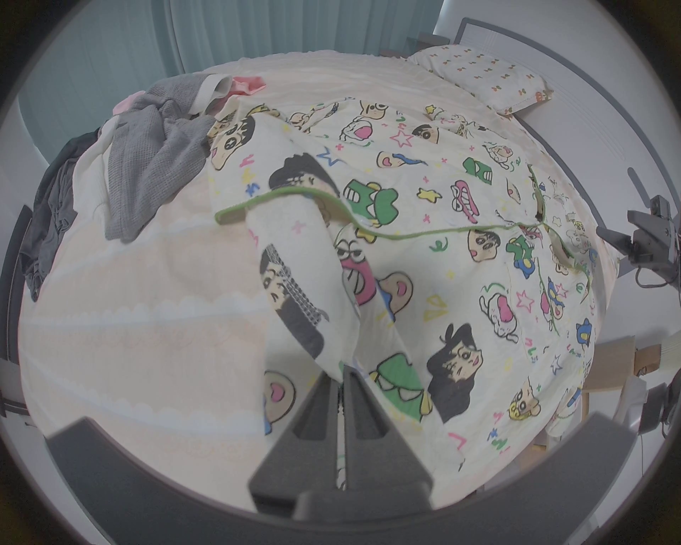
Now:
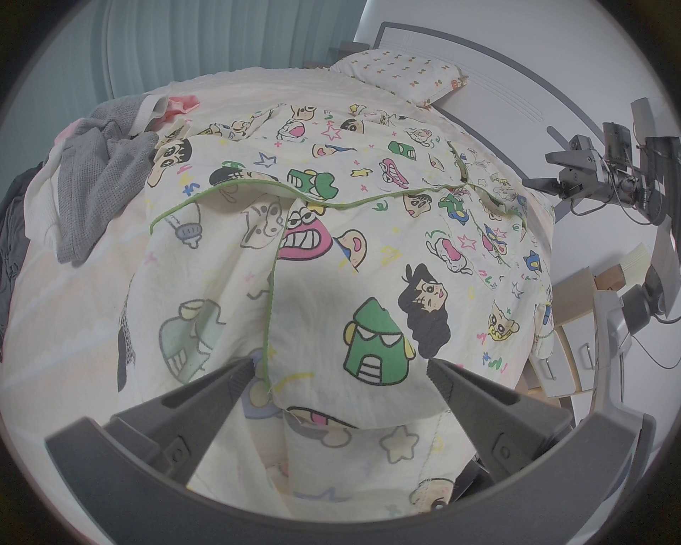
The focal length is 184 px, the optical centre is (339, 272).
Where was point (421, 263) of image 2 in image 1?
[467, 323]
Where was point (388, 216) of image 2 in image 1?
[446, 257]
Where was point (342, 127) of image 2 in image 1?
[414, 132]
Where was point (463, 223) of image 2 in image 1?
[527, 275]
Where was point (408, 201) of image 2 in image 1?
[472, 237]
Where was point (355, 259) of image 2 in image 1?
[395, 304]
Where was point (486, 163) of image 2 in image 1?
[564, 198]
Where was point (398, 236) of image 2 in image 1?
[451, 285]
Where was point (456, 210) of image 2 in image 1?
[524, 258]
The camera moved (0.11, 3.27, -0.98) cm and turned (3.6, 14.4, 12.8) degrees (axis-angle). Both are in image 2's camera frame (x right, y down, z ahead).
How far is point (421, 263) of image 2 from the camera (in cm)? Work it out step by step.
Match in image 1: (467, 323)
Lens distortion: too large to triangulate
Estimated depth ≈ 13.9 cm
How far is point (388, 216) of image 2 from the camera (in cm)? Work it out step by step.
Match in image 1: (446, 257)
Lens distortion: too large to triangulate
Estimated depth ≈ 15.6 cm
